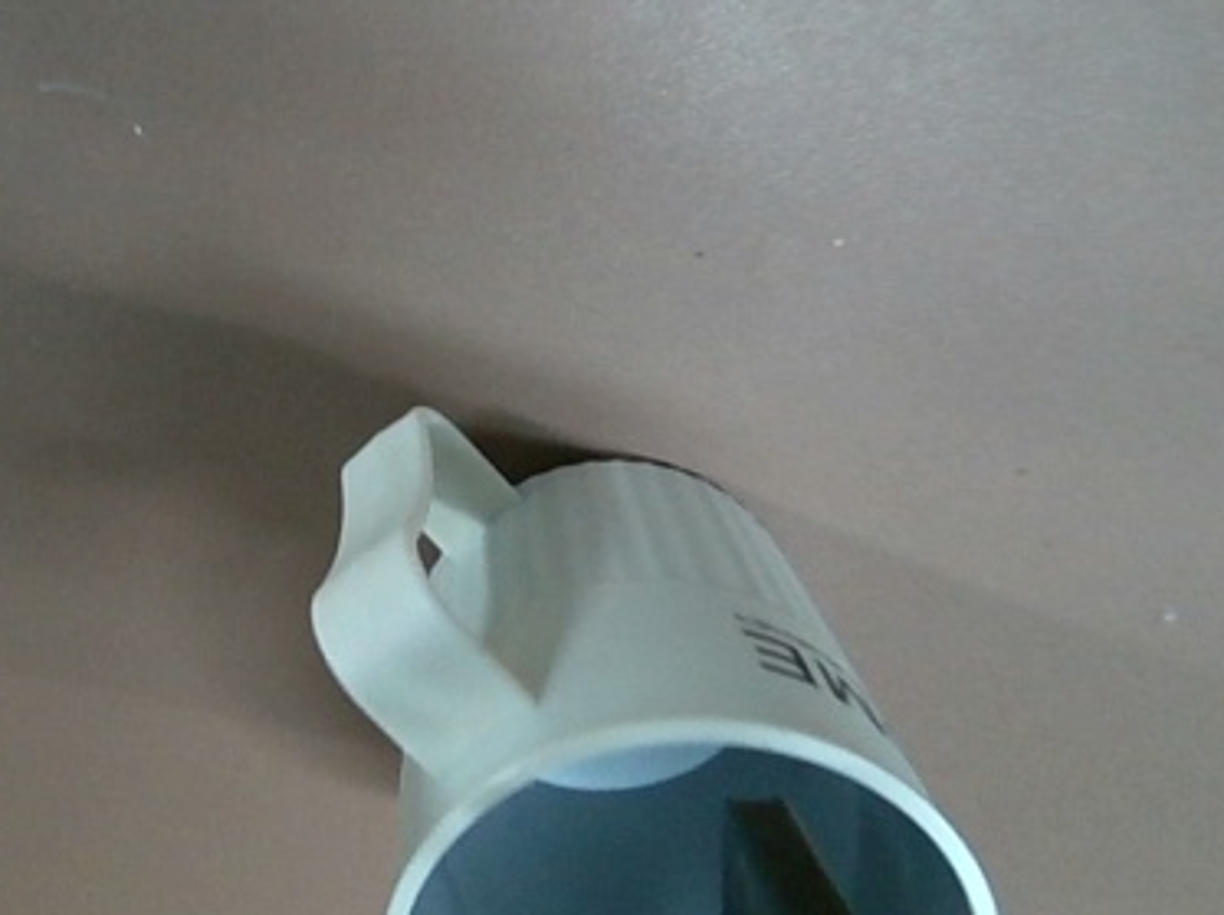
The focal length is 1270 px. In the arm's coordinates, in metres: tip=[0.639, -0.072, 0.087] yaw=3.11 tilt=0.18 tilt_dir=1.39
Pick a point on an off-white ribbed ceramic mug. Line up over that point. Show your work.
Off-white ribbed ceramic mug: at (644, 778)
Where the gripper would land: (389, 538)
Gap right in the image ≈ 0.051 m
Gap up in the image ≈ -0.049 m
Image right, in the arm's axes = (cos(yaw), sin(yaw)) = (cos(3.11), sin(3.11)) = (-1.000, 0.032)
Image up, in the arm's axes = (-sin(yaw), cos(yaw)) = (-0.032, -1.000)
Move = gap right · image right + gap up · image up = 0.051 · (-1.000, 0.032) + (-0.049) · (-0.032, -1.000) = (-0.049, 0.051) m
Goal = tip + move = (0.639, -0.072) + (-0.049, 0.051) = (0.590, -0.021) m
Length of the move = √((-0.049)² + 0.051²) = 0.071 m
Lined up already (within 0.02 m)? 0.071 ≥ 0.02, so no
